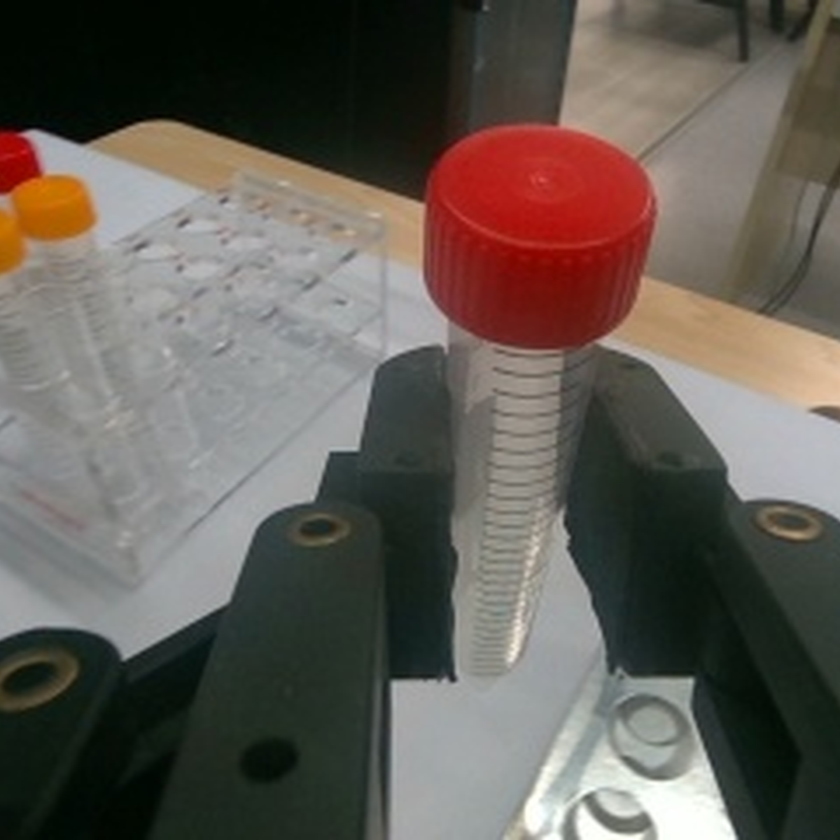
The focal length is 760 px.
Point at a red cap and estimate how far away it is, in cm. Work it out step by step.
Position in the image: (540, 201)
Edge pixels: (429, 232), (649, 243)
Apparent span = √((649 − 429)² + (243 − 232)²) = 220 px
Real span ≈ 1.8 cm
Distance = focal length × real span ÷ apparent span = 760 × 1.8 ÷ 220 = 6.2 cm
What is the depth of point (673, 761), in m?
0.153
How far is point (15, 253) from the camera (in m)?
0.204
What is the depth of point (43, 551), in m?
0.271
